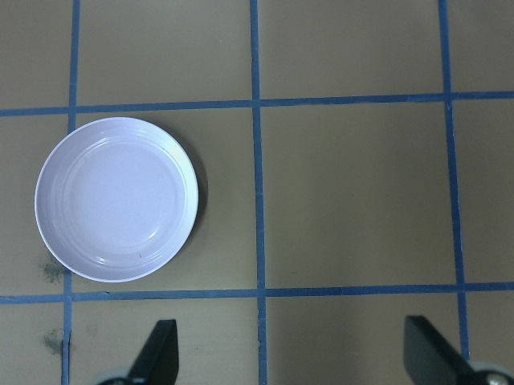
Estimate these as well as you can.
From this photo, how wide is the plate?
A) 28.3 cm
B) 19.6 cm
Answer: B
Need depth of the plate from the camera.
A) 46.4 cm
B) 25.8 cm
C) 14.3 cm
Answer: A
